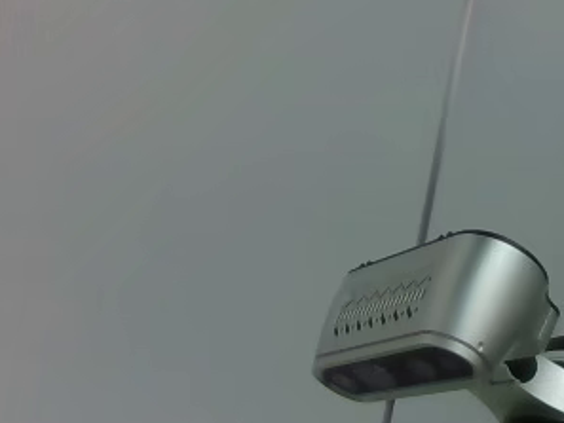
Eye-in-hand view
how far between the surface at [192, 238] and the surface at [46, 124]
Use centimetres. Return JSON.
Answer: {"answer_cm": 15.1}
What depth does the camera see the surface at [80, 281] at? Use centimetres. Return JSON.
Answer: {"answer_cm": 90.7}
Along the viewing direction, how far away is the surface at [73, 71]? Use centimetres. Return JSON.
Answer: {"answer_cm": 90.8}
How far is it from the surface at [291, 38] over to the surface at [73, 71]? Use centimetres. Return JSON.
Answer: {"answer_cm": 17.8}
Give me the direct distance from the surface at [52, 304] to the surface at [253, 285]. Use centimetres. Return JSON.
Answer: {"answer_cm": 16.9}
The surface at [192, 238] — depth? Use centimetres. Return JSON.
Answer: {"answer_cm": 87.9}
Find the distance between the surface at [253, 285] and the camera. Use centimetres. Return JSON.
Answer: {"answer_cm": 86.4}
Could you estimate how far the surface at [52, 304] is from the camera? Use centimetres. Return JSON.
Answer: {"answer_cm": 91.4}
